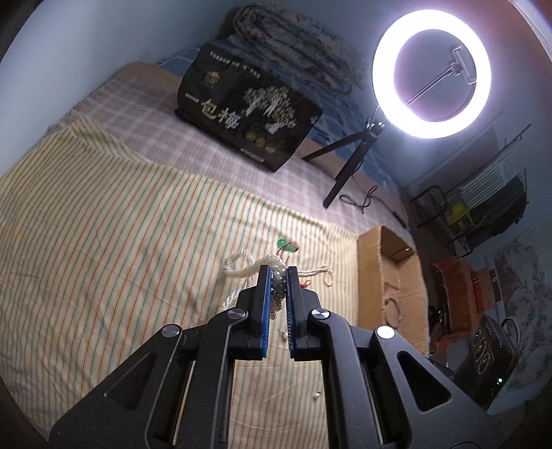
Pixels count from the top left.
**The surface at (242, 283) is how far from the camera?**
Around 0.251 metres.

**The surface at (188, 316) is how far from the camera?**
Around 0.196 metres.

**The surface at (230, 179) is how far from the camera?**
Around 0.322 metres.

